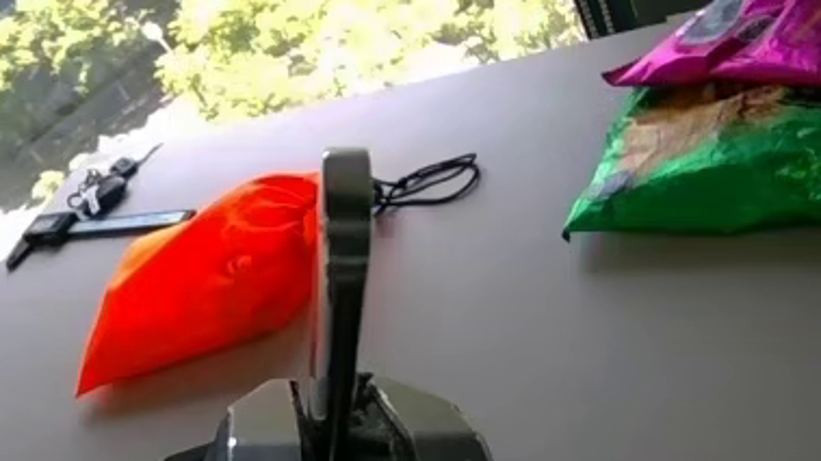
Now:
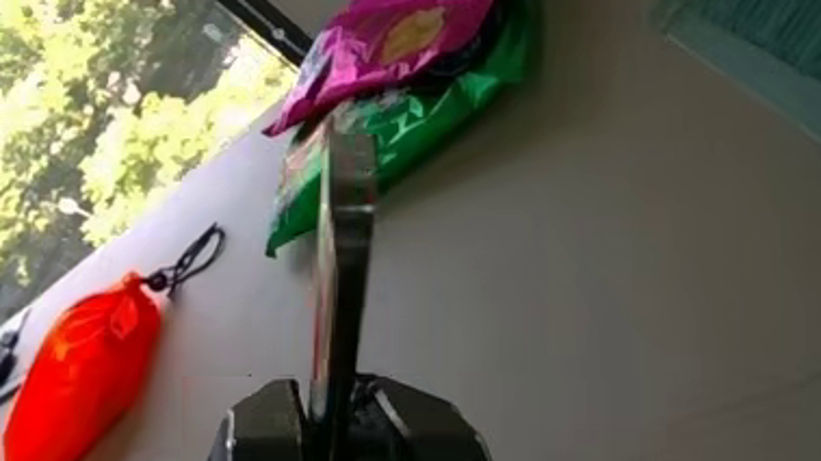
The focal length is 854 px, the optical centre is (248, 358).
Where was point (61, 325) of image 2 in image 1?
[244, 197]
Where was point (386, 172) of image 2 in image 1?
[811, 210]
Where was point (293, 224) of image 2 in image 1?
[621, 214]
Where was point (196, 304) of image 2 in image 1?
[416, 242]
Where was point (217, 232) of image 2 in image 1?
[471, 168]
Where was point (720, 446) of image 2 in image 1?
out of view
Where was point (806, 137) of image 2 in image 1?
out of view
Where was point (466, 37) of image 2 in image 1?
out of view
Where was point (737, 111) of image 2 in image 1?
out of view
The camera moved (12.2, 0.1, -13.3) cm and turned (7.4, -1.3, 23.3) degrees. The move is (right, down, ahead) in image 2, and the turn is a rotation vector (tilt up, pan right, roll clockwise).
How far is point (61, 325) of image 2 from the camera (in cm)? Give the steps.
Match in image 1: (244, 197)
Lens distortion: small
Without the rotation = (244, 197) rotated by (-7.4, 1.3, -23.3) degrees = (222, 317)
Disparity in x = 222 - 61 = 161 px
Pixels from centre = 222 - 248 = -26 px
Depth = (focal length · move right - pixels from centre · move ahead) / disparity = (854 · 12.2 - (-26) · (-13.3)) / 161 = (10418.8 - 345.8) / 161 = 10073 / 161 = 62.6 cm
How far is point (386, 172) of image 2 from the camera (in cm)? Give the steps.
Match in image 1: (811, 210)
Lens distortion: small
Without the rotation = (811, 210) rotated by (-7.4, 1.3, -23.3) degrees = (740, 108)
Disparity in x = 740 - 386 = 354 px
Pixels from centre = 740 - 248 = 492 px
Depth = (focal length · move right - pixels from centre · move ahead) / disparity = (854 · 12.2 - 492 · (-13.3)) / 354 = (10418.8 - (-6543.6)) / 354 = 16962.4 / 354 = 47.9 cm
